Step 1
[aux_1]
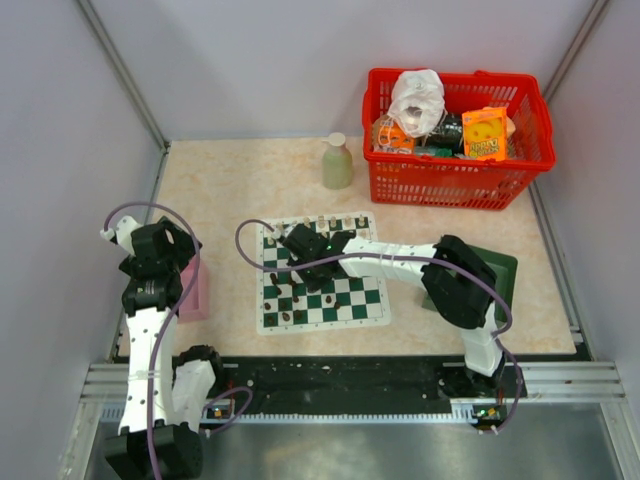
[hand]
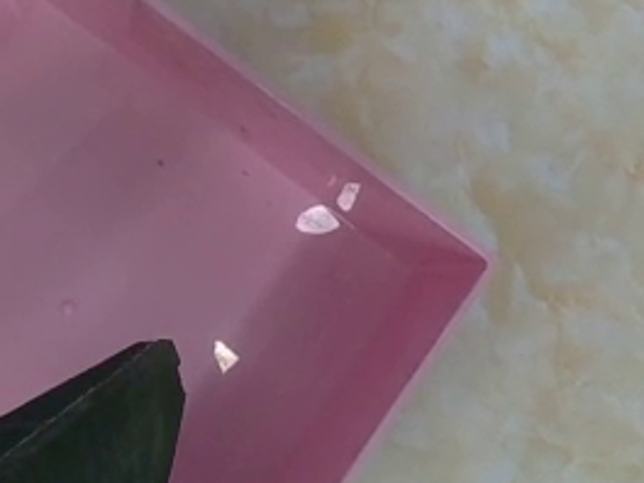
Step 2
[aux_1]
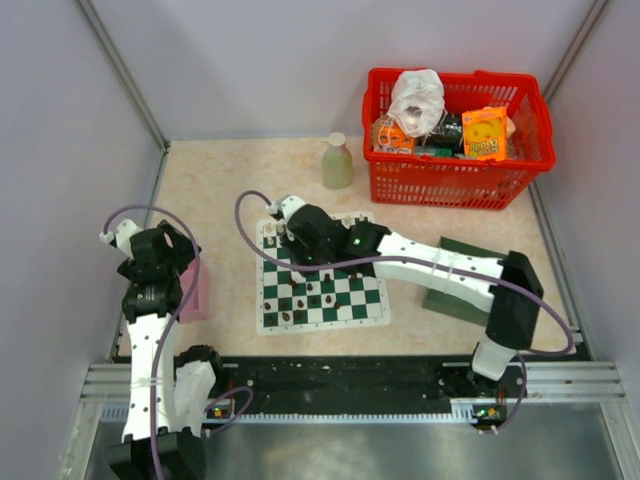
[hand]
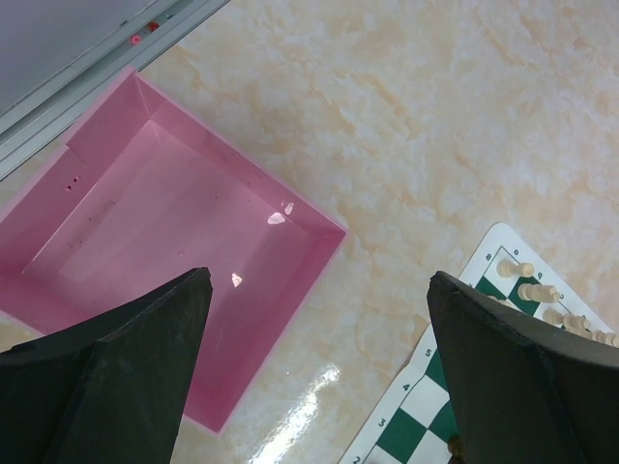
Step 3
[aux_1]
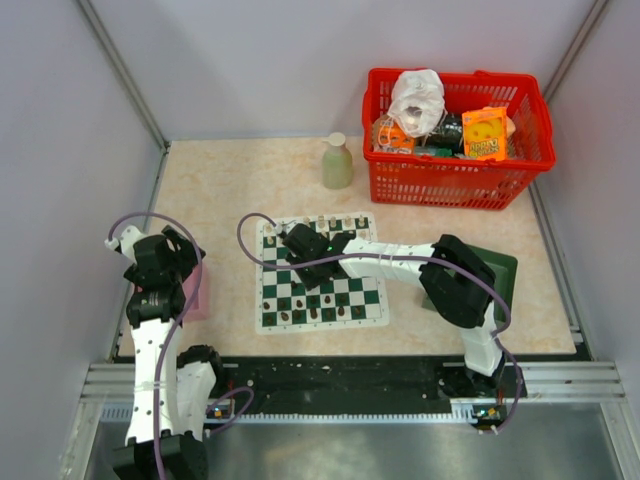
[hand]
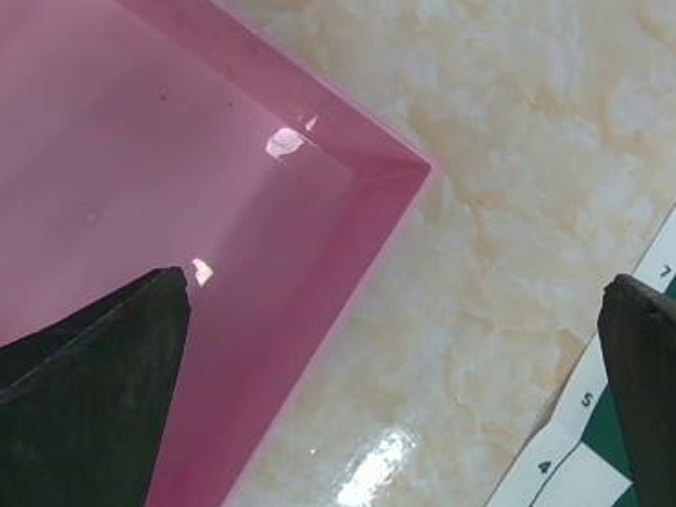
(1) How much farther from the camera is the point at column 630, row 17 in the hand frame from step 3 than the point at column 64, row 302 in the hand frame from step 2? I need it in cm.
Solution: 7.7 cm
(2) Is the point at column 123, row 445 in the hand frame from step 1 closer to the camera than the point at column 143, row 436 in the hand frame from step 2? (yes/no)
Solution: no
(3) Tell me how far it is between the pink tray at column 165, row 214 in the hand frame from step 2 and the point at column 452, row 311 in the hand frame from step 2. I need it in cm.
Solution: 22.8 cm
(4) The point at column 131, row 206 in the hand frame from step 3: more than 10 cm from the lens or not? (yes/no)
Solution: yes
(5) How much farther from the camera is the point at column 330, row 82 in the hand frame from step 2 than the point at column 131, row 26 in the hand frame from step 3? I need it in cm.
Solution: 6.1 cm
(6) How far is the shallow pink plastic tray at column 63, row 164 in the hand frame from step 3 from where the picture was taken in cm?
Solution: 26.8 cm
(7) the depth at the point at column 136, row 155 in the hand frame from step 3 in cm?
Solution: 27.4 cm
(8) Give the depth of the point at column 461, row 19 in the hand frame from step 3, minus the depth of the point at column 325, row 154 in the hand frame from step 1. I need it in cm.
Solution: 5.8 cm
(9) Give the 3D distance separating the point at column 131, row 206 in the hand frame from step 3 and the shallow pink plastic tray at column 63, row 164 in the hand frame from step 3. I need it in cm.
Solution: 2.8 cm
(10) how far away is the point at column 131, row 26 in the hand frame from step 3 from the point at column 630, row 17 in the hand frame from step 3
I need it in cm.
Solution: 23.3 cm
